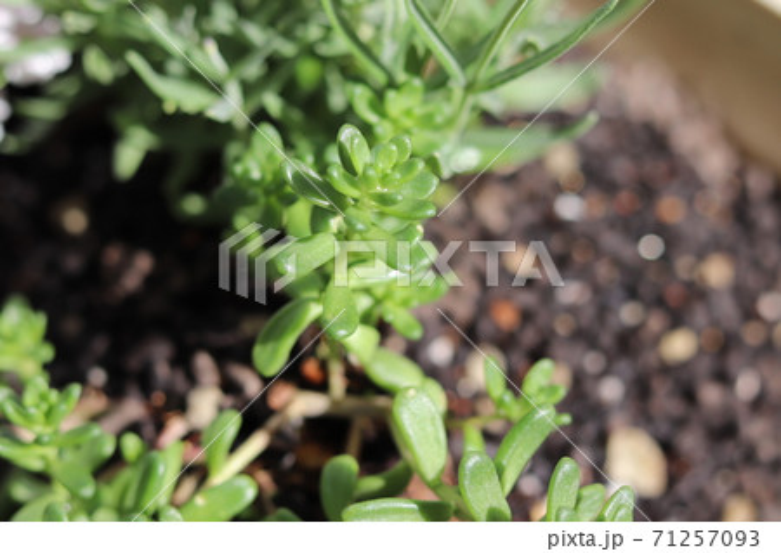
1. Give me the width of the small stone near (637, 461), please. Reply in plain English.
The real width of the small stone near (637, 461) is roughly 0.9cm.
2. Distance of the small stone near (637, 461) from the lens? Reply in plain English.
The camera's distance to the small stone near (637, 461) comes out to 22.7cm.
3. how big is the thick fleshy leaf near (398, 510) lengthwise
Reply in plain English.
Taking its longest dimension, the thick fleshy leaf near (398, 510) measures about 1.3cm.
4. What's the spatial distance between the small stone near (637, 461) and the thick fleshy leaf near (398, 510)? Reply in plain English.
In the real scene, the small stone near (637, 461) and the thick fleshy leaf near (398, 510) are separated by 7.0cm, point to point.
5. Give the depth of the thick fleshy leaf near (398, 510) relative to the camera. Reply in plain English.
The distance between the lens and the thick fleshy leaf near (398, 510) is 16.9cm.
